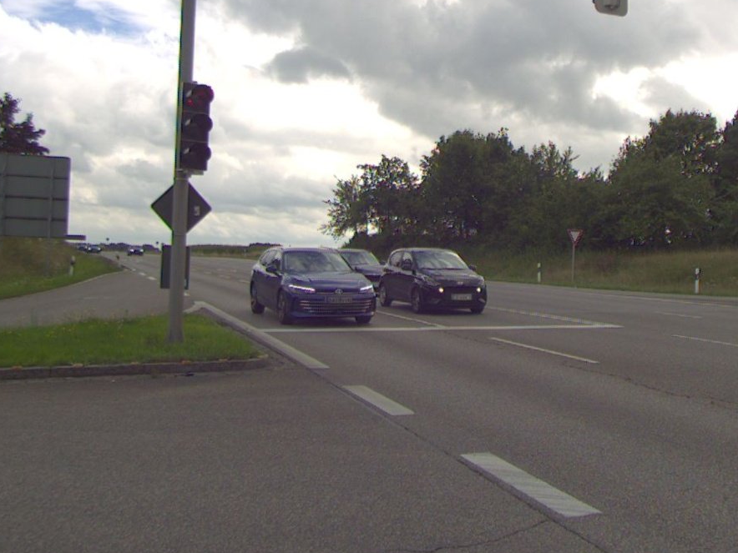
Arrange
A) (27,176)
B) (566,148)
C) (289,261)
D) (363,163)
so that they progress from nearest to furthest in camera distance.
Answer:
(289,261) → (27,176) → (566,148) → (363,163)

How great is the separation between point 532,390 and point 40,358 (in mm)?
5557

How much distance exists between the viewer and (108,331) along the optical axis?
11.3 m

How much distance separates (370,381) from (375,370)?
0.67 m

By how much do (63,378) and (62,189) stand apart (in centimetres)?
3500

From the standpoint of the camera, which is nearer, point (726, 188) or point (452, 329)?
point (452, 329)

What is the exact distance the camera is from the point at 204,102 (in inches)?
429

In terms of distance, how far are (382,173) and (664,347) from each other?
209 ft

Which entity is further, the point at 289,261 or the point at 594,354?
the point at 289,261

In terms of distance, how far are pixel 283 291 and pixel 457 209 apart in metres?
50.6

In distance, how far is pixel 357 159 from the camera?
250 feet

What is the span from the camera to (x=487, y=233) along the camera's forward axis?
62.1 m

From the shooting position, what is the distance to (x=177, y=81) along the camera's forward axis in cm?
1085

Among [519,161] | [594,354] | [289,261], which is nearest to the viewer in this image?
[594,354]

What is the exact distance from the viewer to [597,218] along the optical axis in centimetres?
5060

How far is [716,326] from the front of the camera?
15214mm

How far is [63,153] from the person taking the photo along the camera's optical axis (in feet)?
136

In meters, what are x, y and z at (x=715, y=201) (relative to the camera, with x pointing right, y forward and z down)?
(20.77, 48.50, -4.35)

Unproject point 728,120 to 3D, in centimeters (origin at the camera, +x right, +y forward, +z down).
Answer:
(2688, 6021, -1120)

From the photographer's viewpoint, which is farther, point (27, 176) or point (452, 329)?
point (27, 176)

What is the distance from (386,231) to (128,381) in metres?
66.3

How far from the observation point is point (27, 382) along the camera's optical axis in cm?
871

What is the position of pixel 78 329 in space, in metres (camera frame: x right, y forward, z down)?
(-3.96, 11.42, 0.68)
